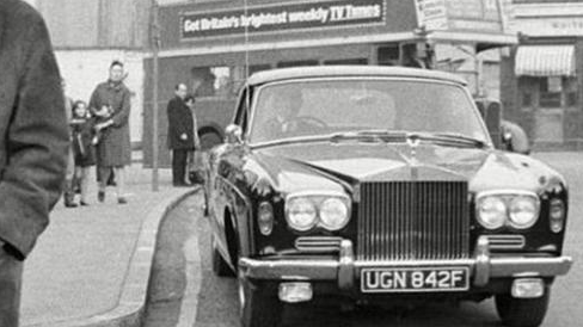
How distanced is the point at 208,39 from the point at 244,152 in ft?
59.0

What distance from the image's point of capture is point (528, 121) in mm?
46053

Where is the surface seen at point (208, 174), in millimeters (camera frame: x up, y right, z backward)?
(-88, -638, -11640)

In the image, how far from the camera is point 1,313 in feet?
11.5

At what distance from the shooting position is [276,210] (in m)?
8.38

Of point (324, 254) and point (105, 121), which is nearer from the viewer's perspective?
point (324, 254)

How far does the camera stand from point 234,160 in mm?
9657

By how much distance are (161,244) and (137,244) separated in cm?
142

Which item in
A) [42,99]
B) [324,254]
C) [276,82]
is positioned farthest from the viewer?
[276,82]

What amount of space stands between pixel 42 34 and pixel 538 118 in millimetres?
43243

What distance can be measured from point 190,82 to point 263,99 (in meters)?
18.0

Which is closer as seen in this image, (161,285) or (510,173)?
(510,173)

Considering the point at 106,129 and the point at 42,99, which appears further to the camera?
the point at 106,129

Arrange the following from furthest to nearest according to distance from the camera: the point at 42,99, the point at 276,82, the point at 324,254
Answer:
1. the point at 276,82
2. the point at 324,254
3. the point at 42,99

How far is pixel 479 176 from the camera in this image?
8582 mm

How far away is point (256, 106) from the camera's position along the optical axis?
10.2 meters

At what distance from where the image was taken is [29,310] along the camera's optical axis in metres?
8.97

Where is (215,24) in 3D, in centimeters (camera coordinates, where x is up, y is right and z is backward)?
(251, -136, -2725)

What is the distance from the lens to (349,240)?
8.38 m

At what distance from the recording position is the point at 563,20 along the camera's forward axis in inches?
1809

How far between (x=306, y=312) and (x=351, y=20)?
1502cm

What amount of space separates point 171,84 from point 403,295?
67.0ft

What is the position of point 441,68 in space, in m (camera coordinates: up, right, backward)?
(1.46, 2.29, -23.34)
